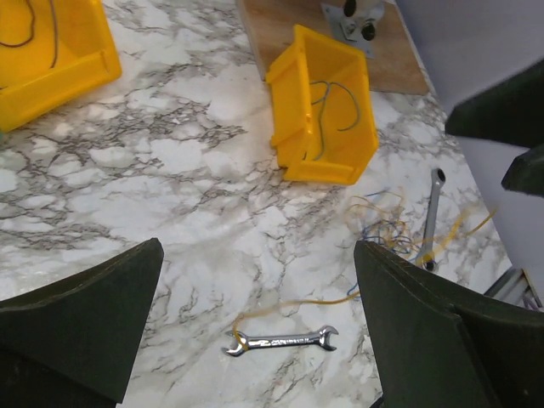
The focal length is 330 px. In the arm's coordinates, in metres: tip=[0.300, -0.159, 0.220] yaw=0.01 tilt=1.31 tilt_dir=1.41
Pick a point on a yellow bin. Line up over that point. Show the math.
Yellow bin: at (325, 144)
Where the gripper would land: (150, 298)
Error right in the picture: about 0.215 m
Error up in the picture: about 0.233 m
Picture right, in the arm's axes = (cos(yaw), sin(yaw)) = (cos(0.01), sin(0.01)) = (1.000, 0.010)
Picture up, in the arm's axes = (-sin(yaw), cos(yaw)) = (-0.010, 1.000)
Move = error right * picture right + error up * picture up = 0.215 * (1.000, 0.010) + 0.233 * (-0.010, 1.000) = (0.213, 0.235) m
Goal = tip + move = (0.300, -0.159) + (0.213, 0.235) = (0.513, 0.076) m
Distance to move = sqrt(0.213^2 + 0.235^2) = 0.317 m
Lined up to begin with (within 0.02 m)? 0.317 >= 0.02, so no
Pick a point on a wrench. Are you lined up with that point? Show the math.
Wrench: at (318, 337)
Where the gripper would land: (150, 298)
Error right in the picture: about 0.198 m
Error up in the picture: about -0.033 m
Picture right, in the arm's axes = (cos(yaw), sin(yaw)) = (cos(0.01), sin(0.01)) = (1.000, 0.010)
Picture up, in the arm's axes = (-sin(yaw), cos(yaw)) = (-0.010, 1.000)
Move = error right * picture right + error up * picture up = 0.198 * (1.000, 0.010) + (-0.033) * (-0.010, 1.000) = (0.198, -0.031) m
Goal = tip + move = (0.300, -0.159) + (0.198, -0.031) = (0.498, -0.190) m
Distance to move = sqrt(0.198^2 + (-0.031)^2) = 0.200 m
Lined up (within 0.02 m)? 0.200 >= 0.02, so no
